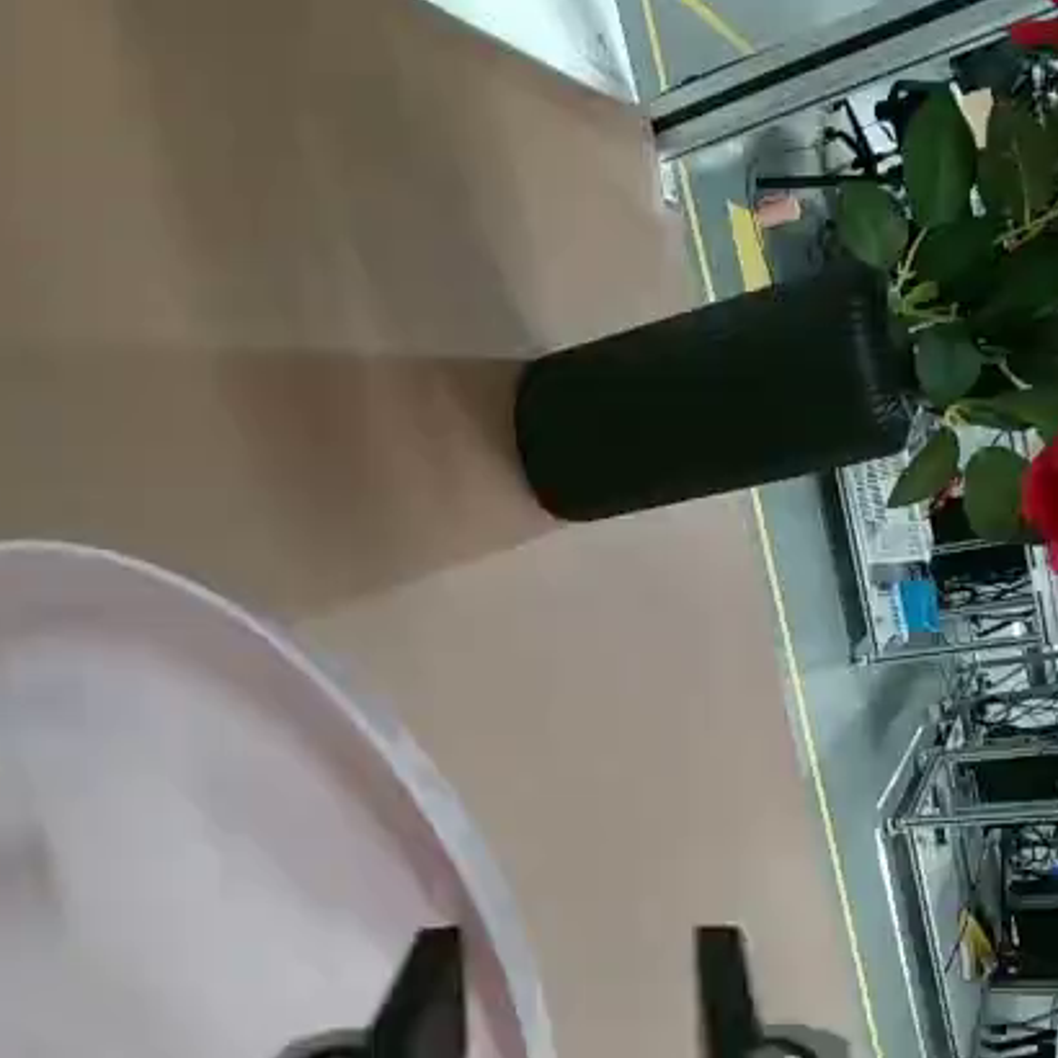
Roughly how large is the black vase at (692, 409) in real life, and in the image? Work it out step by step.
Actual size ≈ 20.1 cm
Edges: (521, 459), (906, 348)
Apparent size = √((906 − 521)² + (459 − 348)²) = 401 px
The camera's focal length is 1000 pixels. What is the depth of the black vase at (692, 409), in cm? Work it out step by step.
Depth = focal length × actual size ÷ apparent size = 1000 × 20.1 ÷ 401 = 50.1 cm
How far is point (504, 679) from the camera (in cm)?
48.6
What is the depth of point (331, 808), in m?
0.175
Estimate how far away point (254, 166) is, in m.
0.388
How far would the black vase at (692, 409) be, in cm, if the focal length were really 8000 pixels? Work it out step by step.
Depth = focal length × actual size ÷ apparent size = 8000 × 20.1 ÷ 401 = 401.0 cm
